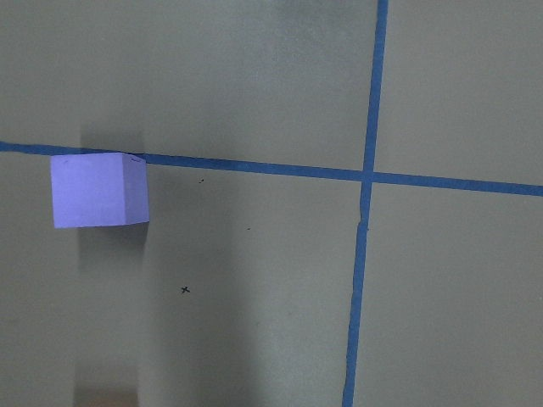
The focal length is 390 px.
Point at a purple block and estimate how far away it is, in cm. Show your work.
Position in the image: (98, 188)
Edge pixels: (97, 154), (101, 226)
Apparent size = √((101 − 97)² + (226 − 154)²) = 72 px
True size ≈ 5.9 cm
Distance from the camera = focal length × true size / apparent size = 390 × 5.9 / 72 = 32.0 cm
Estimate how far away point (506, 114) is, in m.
0.381
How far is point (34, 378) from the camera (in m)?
0.385
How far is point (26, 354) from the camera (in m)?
0.385
